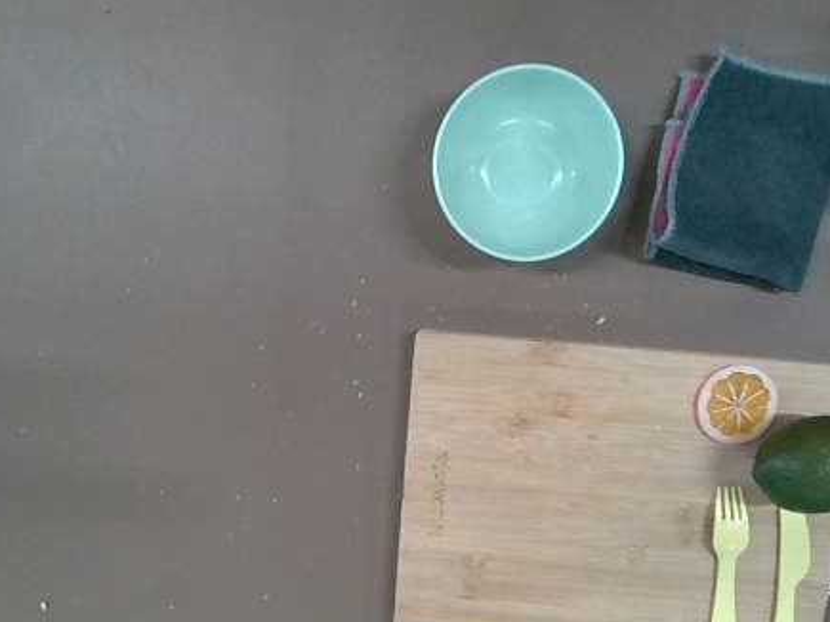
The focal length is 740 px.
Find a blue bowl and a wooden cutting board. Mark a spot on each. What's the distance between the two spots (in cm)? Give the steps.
Blue bowl: pixel (529, 151), depth ≈ 49.8 cm
Wooden cutting board: pixel (563, 472), depth ≈ 54.5 cm
Offset in the image plane ≈ 22.4 cm
Depth offset = 54.5 − 49.8 = 4.7 cm
Distance = √(offset in the image plane² + depth offset²) = √(22.4² + 4.7²) = 22.9 cm
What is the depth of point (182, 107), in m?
0.518
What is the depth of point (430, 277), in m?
0.533
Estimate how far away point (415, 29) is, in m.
0.499
